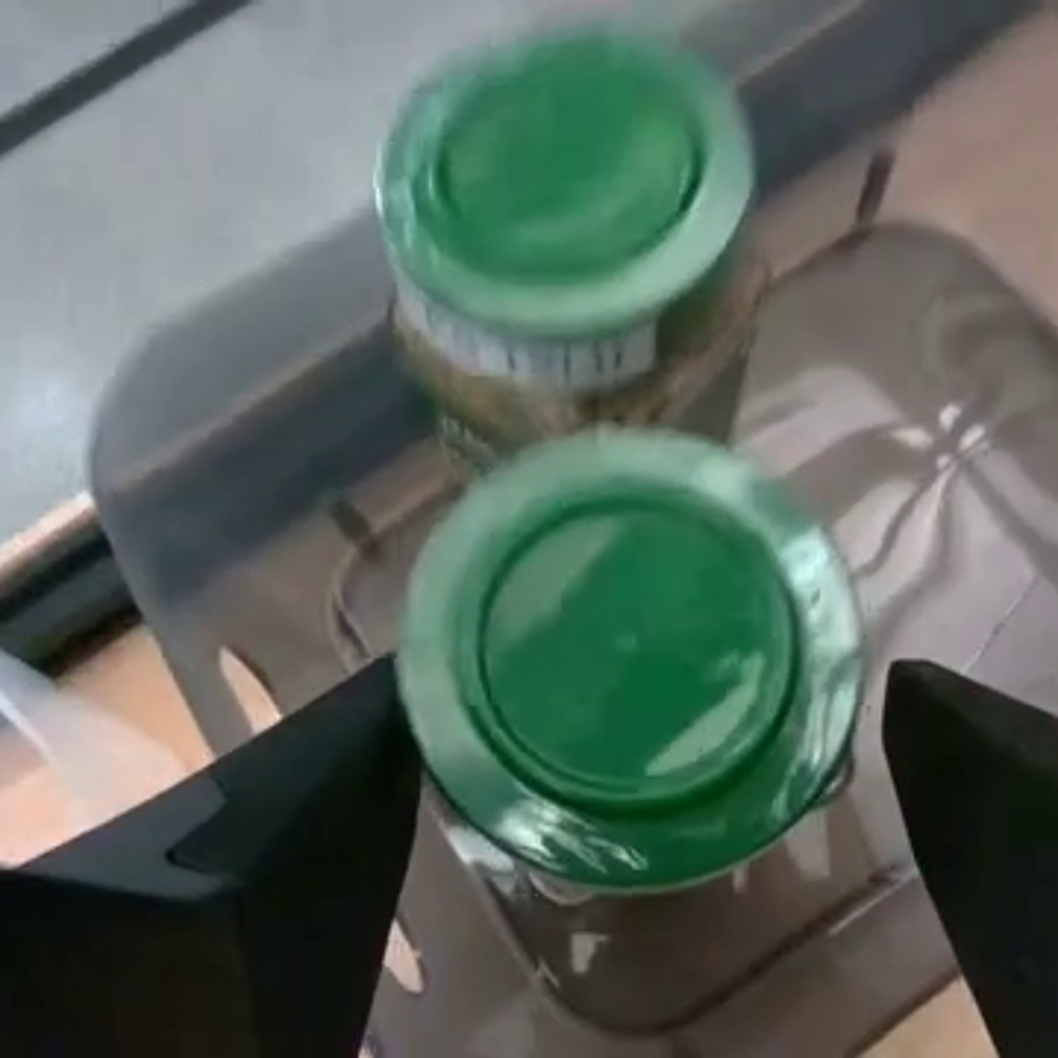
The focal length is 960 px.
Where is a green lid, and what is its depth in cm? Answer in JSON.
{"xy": [627, 662], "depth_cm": 8.9}
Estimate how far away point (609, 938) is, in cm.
18.9
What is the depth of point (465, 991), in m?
0.19
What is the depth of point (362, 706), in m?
0.09
